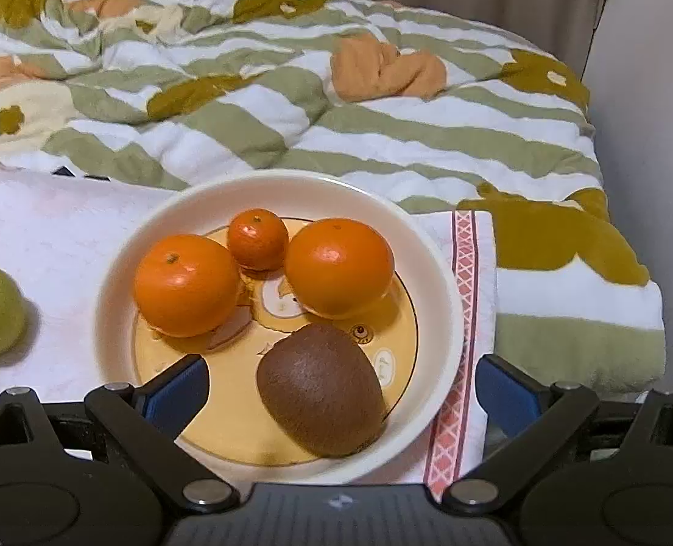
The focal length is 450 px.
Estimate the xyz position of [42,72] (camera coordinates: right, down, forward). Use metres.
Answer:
(-0.642, -0.429, 0.769)

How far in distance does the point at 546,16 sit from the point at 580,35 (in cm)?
14.5

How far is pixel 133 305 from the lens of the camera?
247 mm

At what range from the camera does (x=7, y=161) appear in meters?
0.62

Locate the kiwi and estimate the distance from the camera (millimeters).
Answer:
(322, 391), 196 millimeters

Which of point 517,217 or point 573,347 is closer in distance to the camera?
point 573,347

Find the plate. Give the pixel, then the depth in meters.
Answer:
(430, 268), 0.255 meters

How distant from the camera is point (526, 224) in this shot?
45.1 centimetres

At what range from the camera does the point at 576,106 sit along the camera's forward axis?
0.75 m

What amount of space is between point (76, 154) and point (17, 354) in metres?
0.50

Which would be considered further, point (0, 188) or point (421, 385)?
point (0, 188)

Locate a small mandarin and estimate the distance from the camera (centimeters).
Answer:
(258, 239), 25.9 centimeters

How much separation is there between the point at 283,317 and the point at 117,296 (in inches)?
3.82

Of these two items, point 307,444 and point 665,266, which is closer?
point 307,444

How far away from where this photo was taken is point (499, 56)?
840mm

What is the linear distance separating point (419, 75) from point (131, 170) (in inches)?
20.55

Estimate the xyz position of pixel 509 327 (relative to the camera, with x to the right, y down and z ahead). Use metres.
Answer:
(0.163, 0.052, 0.407)

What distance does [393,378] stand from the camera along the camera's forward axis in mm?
237

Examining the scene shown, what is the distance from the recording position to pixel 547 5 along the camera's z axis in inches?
40.87

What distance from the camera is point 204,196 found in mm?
281
